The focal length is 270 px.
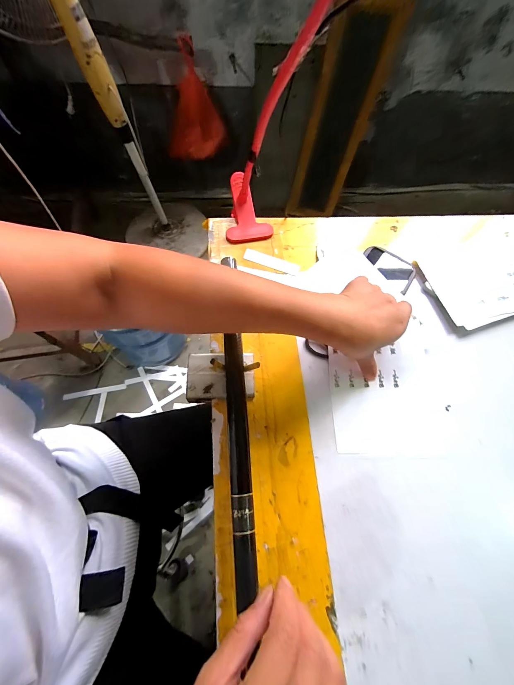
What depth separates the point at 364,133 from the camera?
1213 millimetres

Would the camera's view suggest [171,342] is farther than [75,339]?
Yes

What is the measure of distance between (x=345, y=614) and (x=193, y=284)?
0.34 metres

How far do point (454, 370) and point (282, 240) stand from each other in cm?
30.3

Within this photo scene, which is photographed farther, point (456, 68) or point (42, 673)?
point (456, 68)

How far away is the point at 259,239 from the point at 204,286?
23.1cm

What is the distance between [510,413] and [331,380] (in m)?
0.23

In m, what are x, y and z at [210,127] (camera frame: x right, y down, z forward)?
(-0.180, -0.840, 1.073)

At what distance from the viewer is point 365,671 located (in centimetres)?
24.4

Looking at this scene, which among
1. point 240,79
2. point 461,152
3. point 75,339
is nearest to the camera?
point 75,339

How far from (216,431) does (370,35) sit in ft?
4.44

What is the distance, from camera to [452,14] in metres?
0.90

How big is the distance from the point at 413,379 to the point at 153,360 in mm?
928

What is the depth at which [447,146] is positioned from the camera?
1278 millimetres

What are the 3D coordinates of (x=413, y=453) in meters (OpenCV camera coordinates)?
(0.180, 0.128, 0.317)

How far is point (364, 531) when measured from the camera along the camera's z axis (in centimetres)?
28.0

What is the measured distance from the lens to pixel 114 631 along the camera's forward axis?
331 mm

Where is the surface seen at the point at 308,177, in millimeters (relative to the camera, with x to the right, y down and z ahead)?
(226, -718, 1196)

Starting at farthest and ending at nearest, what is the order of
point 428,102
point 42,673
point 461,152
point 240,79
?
point 461,152, point 428,102, point 240,79, point 42,673

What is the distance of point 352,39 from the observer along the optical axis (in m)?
0.92

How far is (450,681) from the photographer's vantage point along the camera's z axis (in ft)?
0.79

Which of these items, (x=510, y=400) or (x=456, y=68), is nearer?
(x=510, y=400)

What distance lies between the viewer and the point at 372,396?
1.121 feet
